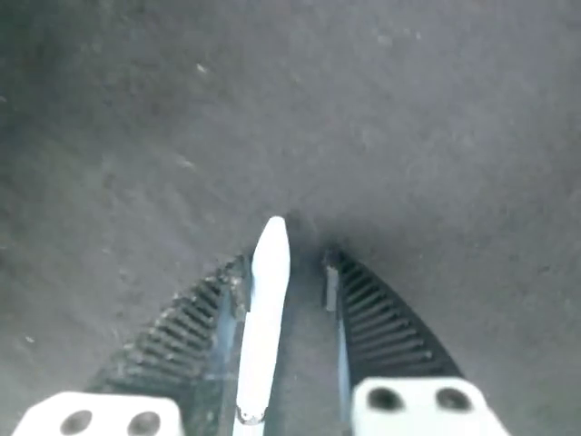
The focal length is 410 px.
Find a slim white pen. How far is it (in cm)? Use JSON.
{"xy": [270, 259], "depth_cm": 12.4}
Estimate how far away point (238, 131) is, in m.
0.109
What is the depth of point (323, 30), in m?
0.098
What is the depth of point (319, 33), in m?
0.098
